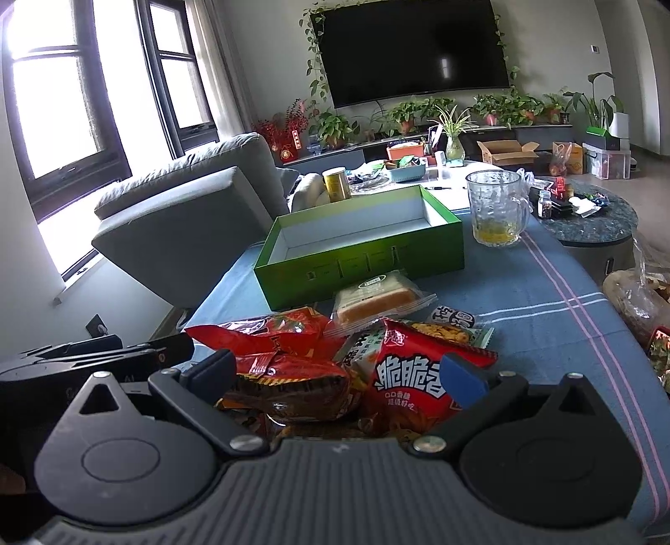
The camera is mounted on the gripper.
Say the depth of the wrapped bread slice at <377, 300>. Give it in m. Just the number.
0.285

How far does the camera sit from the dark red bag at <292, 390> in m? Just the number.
0.163

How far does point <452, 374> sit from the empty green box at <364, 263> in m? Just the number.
0.290

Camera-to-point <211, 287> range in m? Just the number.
0.966

